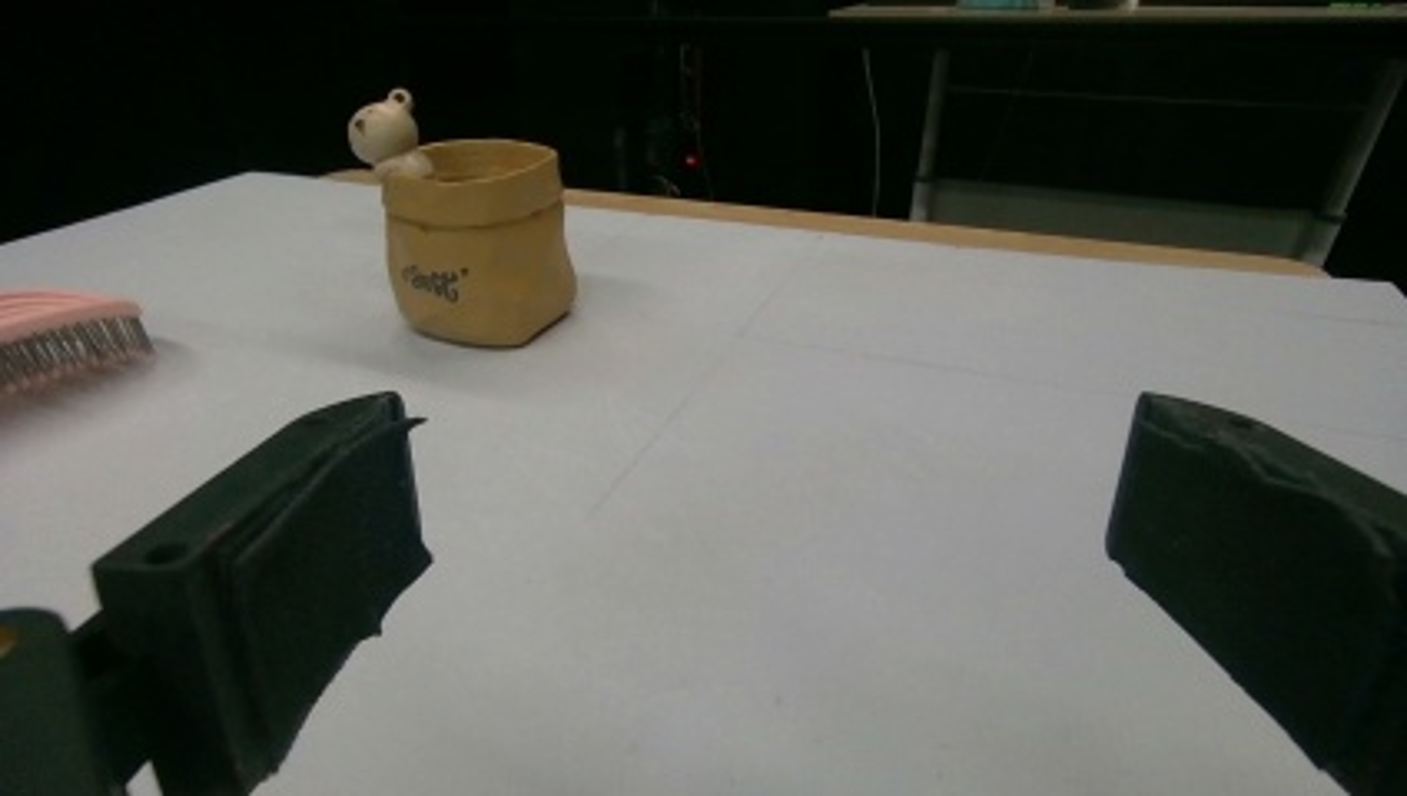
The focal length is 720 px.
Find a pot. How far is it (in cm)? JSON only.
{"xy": [476, 240], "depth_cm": 29.8}
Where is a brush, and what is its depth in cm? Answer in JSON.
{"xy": [68, 339], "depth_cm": 30.3}
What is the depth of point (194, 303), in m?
0.379
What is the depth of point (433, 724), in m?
0.166
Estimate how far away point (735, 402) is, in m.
0.281
